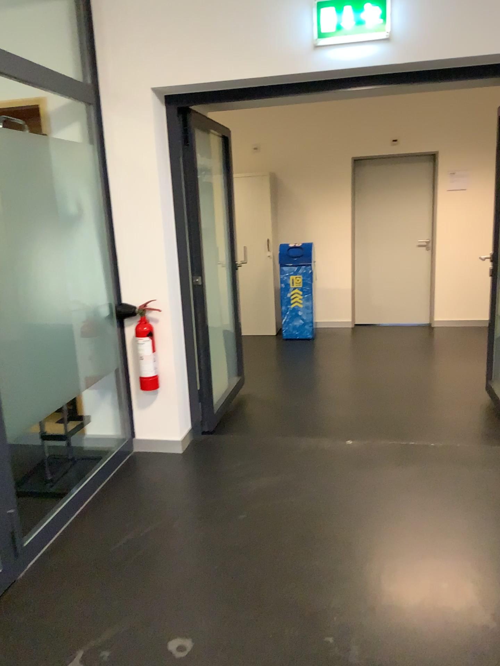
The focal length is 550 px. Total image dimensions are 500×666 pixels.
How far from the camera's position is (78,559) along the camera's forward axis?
2340 mm

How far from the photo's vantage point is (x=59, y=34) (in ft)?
9.78

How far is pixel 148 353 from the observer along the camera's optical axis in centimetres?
320

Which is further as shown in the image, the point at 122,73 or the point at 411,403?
the point at 411,403

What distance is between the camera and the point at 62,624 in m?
1.97

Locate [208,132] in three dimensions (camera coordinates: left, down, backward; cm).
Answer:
(27, -129, -369)

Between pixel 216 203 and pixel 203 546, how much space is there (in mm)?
2452

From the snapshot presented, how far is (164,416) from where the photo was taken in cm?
334

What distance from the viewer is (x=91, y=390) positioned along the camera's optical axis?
3.34m

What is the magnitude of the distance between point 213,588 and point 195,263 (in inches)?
74.6

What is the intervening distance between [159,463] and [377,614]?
1.60 metres

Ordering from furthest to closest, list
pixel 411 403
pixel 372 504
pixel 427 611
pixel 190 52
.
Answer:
pixel 411 403, pixel 190 52, pixel 372 504, pixel 427 611

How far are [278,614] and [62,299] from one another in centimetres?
171

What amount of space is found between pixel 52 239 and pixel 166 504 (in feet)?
4.60

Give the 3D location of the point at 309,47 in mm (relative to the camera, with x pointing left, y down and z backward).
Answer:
(-296, -1356, -2693)

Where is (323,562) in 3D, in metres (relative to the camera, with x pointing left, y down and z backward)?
(-0.30, 0.95, -2.23)

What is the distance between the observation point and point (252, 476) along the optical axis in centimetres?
300

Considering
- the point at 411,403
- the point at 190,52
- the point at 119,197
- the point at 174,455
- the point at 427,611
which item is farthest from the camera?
the point at 411,403

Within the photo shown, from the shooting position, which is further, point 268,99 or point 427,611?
point 268,99

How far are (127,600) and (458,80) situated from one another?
10.0 feet

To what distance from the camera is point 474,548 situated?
88.7 inches

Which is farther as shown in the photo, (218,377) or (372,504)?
(218,377)

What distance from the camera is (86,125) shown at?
3.01 metres
